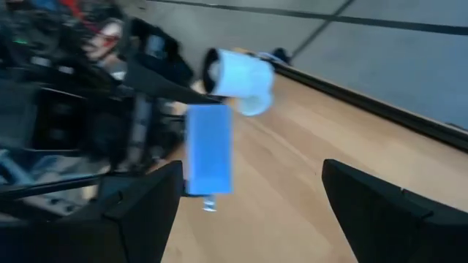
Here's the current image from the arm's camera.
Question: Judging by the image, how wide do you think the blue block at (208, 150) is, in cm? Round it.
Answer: ~3 cm

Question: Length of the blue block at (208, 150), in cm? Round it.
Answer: ~6 cm

